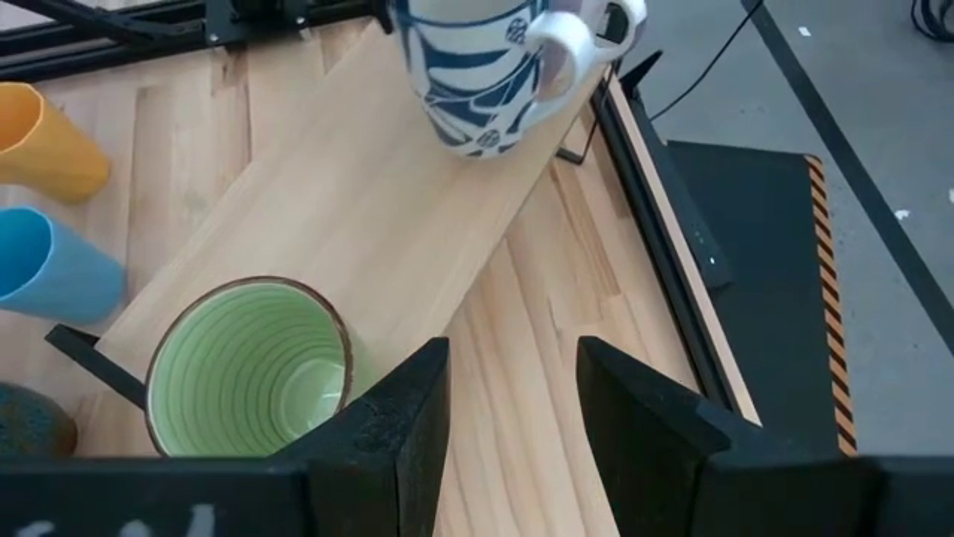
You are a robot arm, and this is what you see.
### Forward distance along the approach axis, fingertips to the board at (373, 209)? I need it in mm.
~247mm

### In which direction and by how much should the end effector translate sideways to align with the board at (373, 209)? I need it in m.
Left: 0.082m

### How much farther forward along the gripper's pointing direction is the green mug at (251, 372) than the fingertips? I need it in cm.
~12.5cm

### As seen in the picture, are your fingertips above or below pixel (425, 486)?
Above

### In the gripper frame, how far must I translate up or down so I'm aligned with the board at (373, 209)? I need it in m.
Down: 0.026m

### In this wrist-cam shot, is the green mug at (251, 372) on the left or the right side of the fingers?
Left

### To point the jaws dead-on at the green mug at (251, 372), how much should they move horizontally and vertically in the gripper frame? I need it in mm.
Left: 128mm, then down: 85mm

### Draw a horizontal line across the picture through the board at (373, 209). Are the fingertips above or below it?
Below

